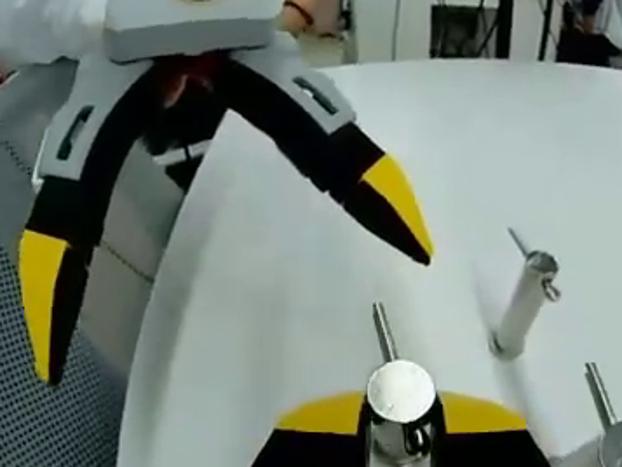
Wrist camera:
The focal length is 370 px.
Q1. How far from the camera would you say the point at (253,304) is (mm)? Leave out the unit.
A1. 209

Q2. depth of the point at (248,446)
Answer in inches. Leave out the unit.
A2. 5.8

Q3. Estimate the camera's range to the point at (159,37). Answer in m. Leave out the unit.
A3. 0.127

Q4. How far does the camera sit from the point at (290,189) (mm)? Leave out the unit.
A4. 287

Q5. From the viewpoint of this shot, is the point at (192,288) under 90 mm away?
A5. no

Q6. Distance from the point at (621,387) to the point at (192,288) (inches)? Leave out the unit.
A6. 9.9

